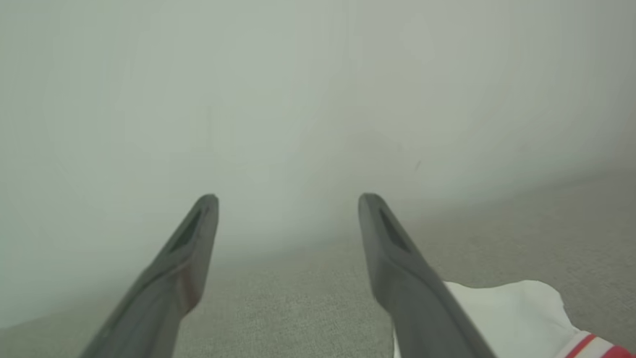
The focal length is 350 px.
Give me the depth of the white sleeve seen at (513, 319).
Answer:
Roughly 11 in
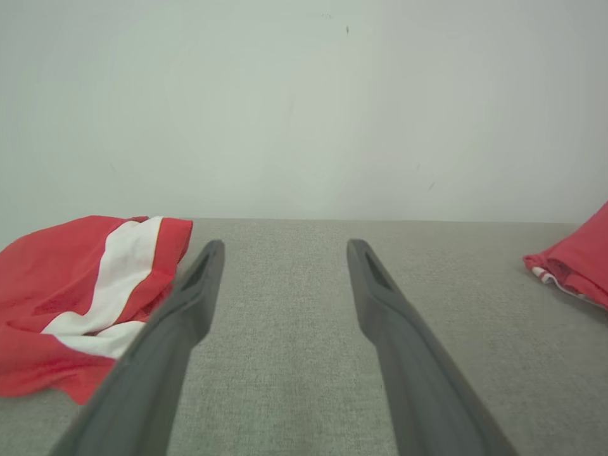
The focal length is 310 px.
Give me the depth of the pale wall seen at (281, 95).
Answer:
Roughly 20 in
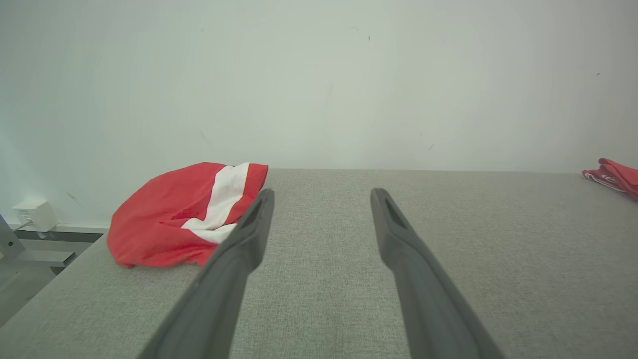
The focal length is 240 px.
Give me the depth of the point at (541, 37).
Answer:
Roughly 20 in
